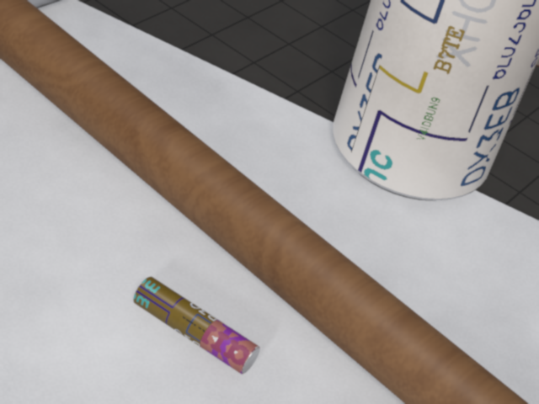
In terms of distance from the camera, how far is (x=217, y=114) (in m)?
0.469

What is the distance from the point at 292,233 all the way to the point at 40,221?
89 millimetres

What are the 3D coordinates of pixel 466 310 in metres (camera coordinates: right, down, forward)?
(0.070, 0.039, 0.414)

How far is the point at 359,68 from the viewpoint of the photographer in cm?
43.9

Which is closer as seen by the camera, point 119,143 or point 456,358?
point 456,358

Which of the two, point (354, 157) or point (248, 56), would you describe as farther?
point (248, 56)

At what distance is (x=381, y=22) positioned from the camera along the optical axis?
420mm

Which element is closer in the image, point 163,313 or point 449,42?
point 163,313

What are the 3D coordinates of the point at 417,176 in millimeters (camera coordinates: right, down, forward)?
(56, -10, 441)

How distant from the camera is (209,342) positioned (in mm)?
368

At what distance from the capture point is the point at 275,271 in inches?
15.15

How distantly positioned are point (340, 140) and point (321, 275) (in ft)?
0.310

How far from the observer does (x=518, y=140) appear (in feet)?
1.648

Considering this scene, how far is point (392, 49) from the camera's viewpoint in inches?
16.44

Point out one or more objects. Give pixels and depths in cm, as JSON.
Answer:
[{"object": "battery", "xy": [196, 325], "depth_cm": 37.0}]

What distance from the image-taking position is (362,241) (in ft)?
1.411

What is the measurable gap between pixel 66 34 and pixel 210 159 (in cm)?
8.5

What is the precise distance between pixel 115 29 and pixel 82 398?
0.199 m
